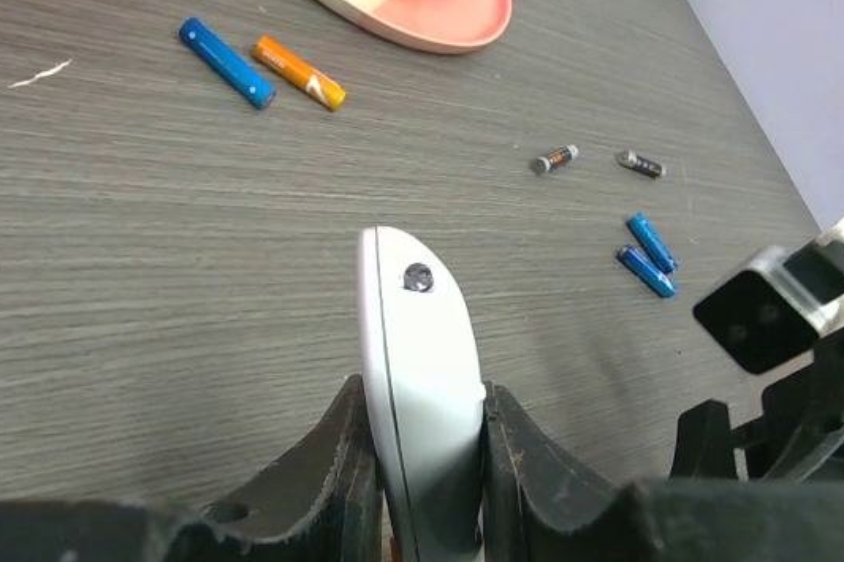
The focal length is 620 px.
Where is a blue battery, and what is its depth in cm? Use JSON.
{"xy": [198, 37], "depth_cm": 24.7}
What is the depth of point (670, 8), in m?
0.670
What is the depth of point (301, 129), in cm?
26.8
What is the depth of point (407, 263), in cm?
10.7
